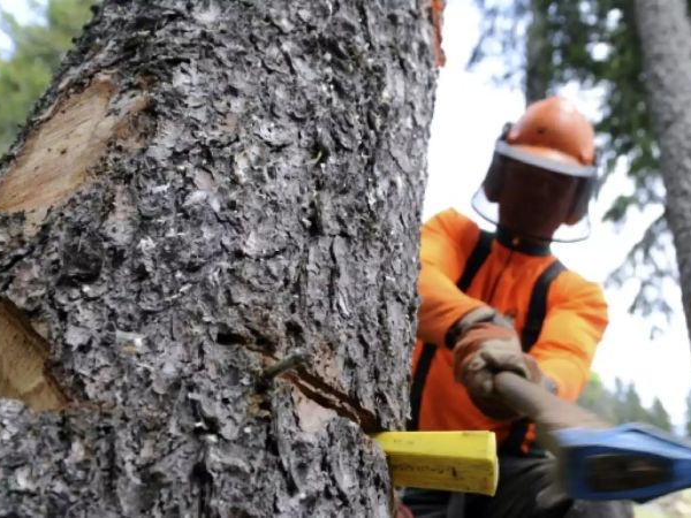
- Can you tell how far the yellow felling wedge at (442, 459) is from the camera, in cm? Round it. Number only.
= 127
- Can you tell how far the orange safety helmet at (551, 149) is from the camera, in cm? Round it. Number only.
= 234
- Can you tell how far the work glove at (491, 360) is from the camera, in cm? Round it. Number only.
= 176
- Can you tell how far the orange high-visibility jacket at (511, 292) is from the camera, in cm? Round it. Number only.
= 217
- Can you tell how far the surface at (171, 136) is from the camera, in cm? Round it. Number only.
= 132
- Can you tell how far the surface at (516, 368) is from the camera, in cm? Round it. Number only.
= 175
